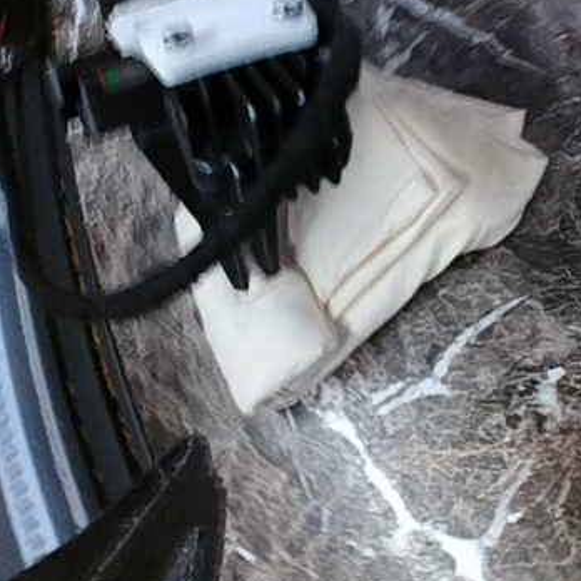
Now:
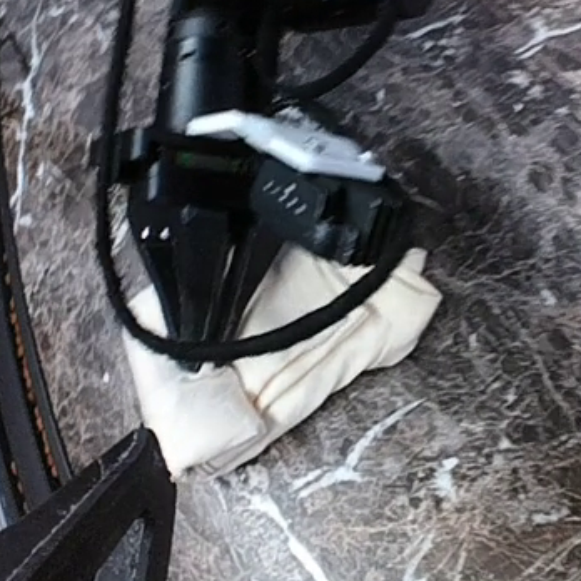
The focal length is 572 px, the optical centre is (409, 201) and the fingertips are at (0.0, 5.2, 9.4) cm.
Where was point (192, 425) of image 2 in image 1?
[253, 353]
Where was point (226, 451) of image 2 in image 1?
[291, 379]
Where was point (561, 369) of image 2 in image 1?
out of view
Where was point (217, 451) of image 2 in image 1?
[282, 381]
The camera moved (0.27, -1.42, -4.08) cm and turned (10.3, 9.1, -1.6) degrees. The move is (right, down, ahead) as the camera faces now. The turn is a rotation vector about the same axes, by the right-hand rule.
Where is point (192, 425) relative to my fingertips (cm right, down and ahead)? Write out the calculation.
Same point in image 1: (253, 353)
Lens distortion: too large to triangulate
Estimated depth ≈ 21.7 cm
Right of the camera ≈ -9.2 cm
Down from the camera ≈ 9.4 cm
Offset = (right, down, depth) − fingertips = (-9.2, 9.4, 21.7) − (0.0, 5.2, 9.4) = (-9.2, 4.2, 12.3) cm
Between the fingers? no
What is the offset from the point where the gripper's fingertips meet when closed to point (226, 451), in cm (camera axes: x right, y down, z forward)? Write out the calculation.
Same point in image 1: (291, 379)
Lens distortion: too large to triangulate
Estimated depth ≈ 21.8 cm
Right of the camera ≈ -7.8 cm
Down from the camera ≈ 10.6 cm
Offset = (right, down, depth) − fingertips = (-7.8, 10.6, 21.8) − (0.0, 5.2, 9.4) = (-7.8, 5.4, 12.4) cm
Between the fingers? no
